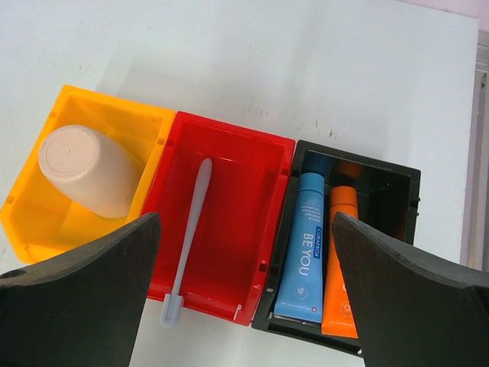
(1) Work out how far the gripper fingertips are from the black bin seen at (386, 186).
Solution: Right now, the black bin seen at (386, 186) is 22 centimetres from the gripper tips.
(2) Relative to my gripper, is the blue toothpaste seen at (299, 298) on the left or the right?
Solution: The lateral correction needed for the blue toothpaste seen at (299, 298) is to the right.
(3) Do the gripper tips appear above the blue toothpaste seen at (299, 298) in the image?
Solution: Yes.
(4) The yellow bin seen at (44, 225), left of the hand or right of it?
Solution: Relative to the gripper, the yellow bin seen at (44, 225) is on the left.
